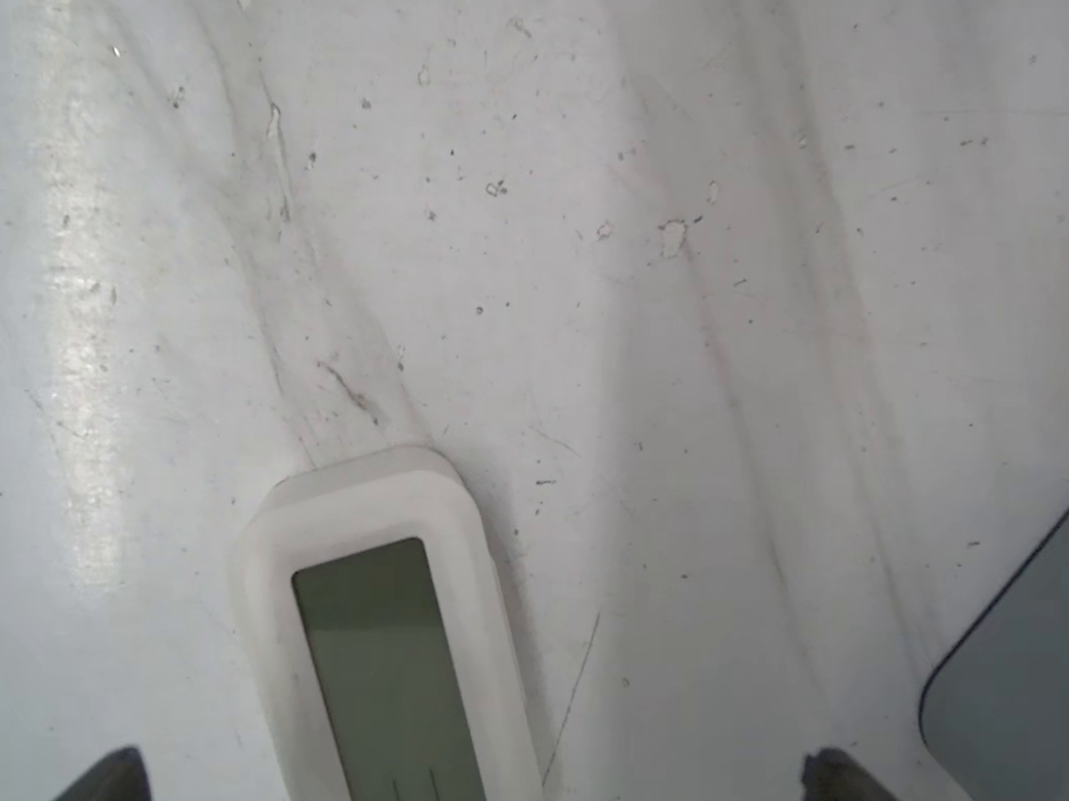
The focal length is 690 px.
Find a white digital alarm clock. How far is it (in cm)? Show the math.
Position in the image: (386, 683)
Endpoints: (264, 709), (510, 636)
Apparent size = sqrt((510 - 264)**2 + (709 - 636)**2) = 257 px
Actual size ~ 5.3 cm
Distance from the camera = focal length * actual size / apparent size = 690 * 5.3 / 257 = 14.2 cm
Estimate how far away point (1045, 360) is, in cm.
20.4
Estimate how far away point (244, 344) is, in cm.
16.1
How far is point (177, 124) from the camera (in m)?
0.153
